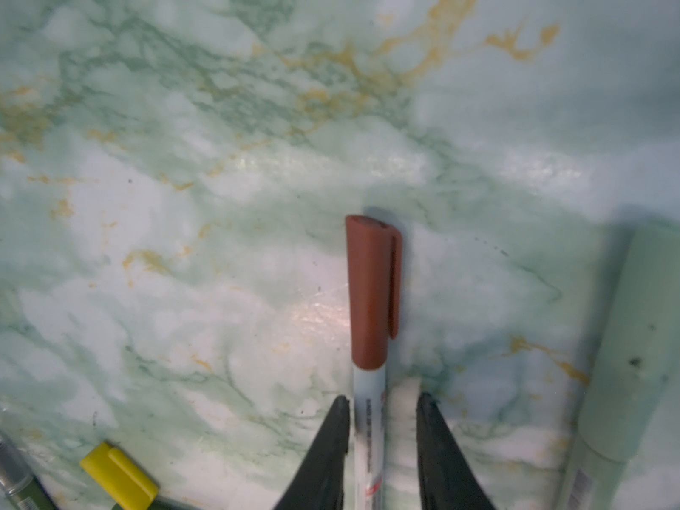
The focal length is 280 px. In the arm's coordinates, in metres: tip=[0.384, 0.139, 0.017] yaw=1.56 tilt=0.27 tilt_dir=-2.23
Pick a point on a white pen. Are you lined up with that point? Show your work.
White pen: at (369, 446)
Spot straight below the gripper: (379, 409)
Offset right in the picture ≈ -0.002 m
Offset up in the picture ≈ -0.009 m
Picture right, in the arm's axes = (cos(yaw), sin(yaw)) = (cos(1.56), sin(1.56)) = (0.011, 1.000)
Picture up, in the arm's axes = (-sin(yaw), cos(yaw)) = (-1.000, 0.011)
Move = offset right × picture right + offset up × picture up = -0.002 × (0.011, 1.000) + (-0.009) × (-1.000, 0.011) = (0.009, -0.002) m
Target = tip + move = (0.384, 0.139) + (0.009, -0.002) = (0.393, 0.137) m
Distance to move = √(0.009² + (-0.002)²) = 0.009 m
Lined up (within 0.02 m)? 0.009 < 0.02, so yes
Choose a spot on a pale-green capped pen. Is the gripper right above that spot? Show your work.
Pale-green capped pen: at (640, 353)
Spot straight below the gripper: (379, 409)
Offset right in the picture ≈ 0.063 m
Offset up in the picture ≈ 0.036 m
Picture right, in the arm's axes = (cos(yaw), sin(yaw)) = (cos(1.56), sin(1.56)) = (0.011, 1.000)
Picture up, in the arm's axes = (-sin(yaw), cos(yaw)) = (-1.000, 0.011)
Move = offset right × picture right + offset up × picture up = 0.063 × (0.011, 1.000) + 0.036 × (-1.000, 0.011) = (-0.035, 0.063) m
Target = tip + move = (0.384, 0.139) + (-0.035, 0.063) = (0.349, 0.202) m
Distance to move = √((-0.035)² + 0.063²) = 0.072 m
Lined up (within 0.02 m)? 0.072 ≥ 0.02, so no
